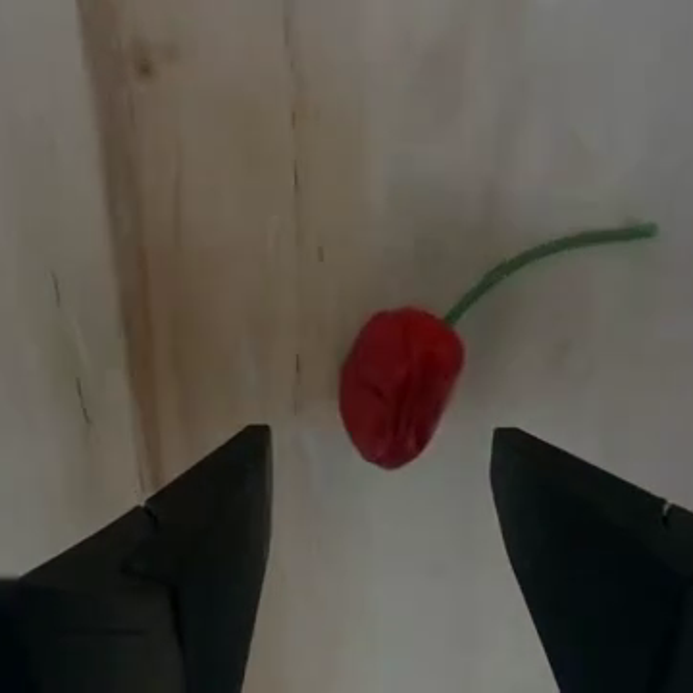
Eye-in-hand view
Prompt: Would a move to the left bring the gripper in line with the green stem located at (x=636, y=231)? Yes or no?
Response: no

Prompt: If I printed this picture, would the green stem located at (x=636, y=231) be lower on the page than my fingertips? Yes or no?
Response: no

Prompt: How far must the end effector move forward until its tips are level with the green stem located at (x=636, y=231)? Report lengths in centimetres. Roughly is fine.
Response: around 2 centimetres

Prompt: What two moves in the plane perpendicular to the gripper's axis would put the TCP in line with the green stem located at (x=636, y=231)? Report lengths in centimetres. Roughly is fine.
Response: right 5 centimetres, up 4 centimetres

